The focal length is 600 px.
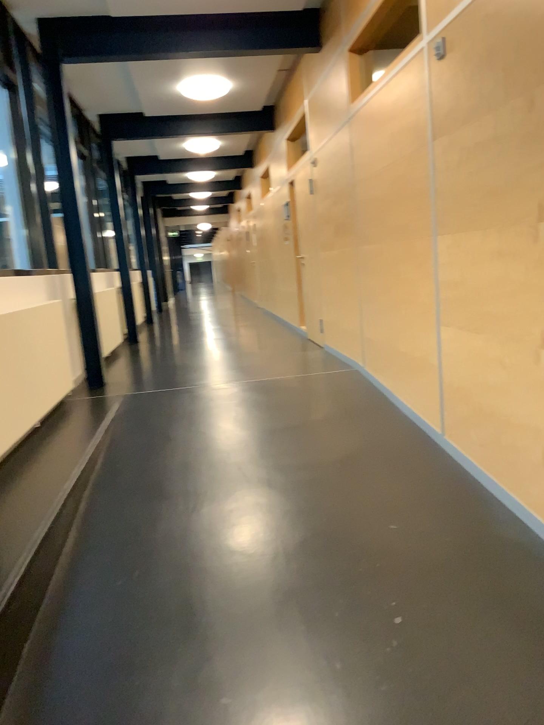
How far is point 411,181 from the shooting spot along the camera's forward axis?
3.56 m

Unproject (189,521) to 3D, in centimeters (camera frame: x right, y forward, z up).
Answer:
(-39, 289, -80)

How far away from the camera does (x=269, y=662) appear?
6.39ft

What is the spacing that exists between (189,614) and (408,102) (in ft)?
9.66

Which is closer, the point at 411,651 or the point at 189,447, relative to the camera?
the point at 411,651

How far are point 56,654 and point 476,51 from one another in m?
2.94

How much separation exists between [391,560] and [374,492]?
615 mm

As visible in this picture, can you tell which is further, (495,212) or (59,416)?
(59,416)

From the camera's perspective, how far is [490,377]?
2844mm

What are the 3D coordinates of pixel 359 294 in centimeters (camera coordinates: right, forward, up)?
(70, 470, 47)

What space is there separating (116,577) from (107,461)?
4.18 feet

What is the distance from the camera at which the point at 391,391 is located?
14.0ft

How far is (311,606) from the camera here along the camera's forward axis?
7.24 ft

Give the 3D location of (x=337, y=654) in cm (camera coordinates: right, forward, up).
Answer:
(22, 196, -97)

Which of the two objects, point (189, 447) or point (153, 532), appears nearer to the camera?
point (153, 532)

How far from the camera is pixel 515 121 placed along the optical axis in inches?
95.7

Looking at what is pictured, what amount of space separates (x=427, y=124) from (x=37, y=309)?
8.52 ft

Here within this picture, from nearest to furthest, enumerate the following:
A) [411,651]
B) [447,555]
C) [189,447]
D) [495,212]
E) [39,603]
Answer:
[411,651], [39,603], [447,555], [495,212], [189,447]

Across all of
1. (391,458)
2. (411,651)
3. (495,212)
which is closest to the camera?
(411,651)

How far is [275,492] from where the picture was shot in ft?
10.3

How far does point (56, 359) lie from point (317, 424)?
203 centimetres

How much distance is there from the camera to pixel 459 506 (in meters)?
2.84

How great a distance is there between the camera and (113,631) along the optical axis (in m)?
2.14
